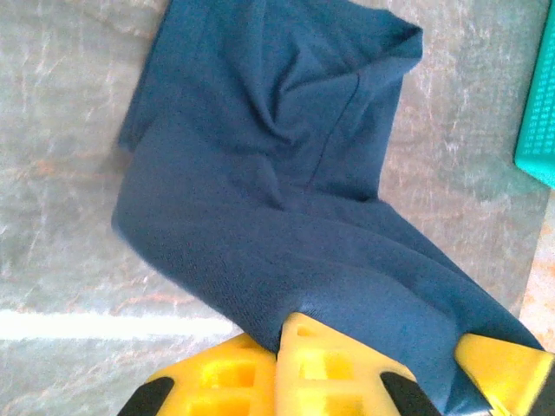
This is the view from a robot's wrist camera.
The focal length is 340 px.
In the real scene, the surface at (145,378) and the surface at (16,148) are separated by 18.0 centimeters, point to point.
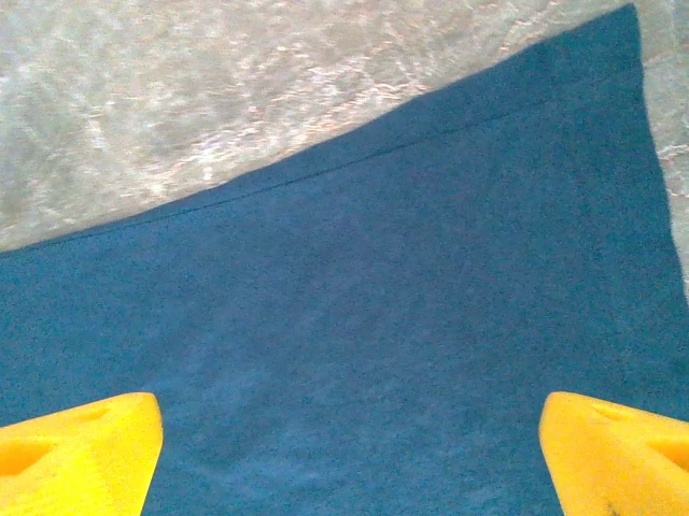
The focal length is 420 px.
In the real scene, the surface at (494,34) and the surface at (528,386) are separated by 13.8 centimeters, point to point.
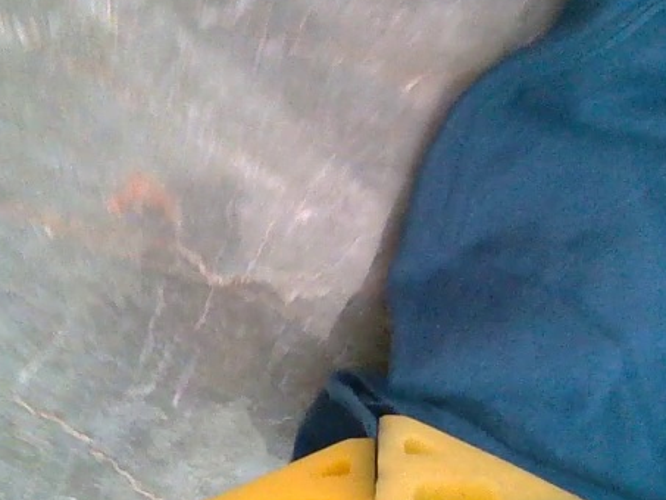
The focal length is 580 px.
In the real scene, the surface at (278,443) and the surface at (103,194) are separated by 8.8 centimeters, point to point.
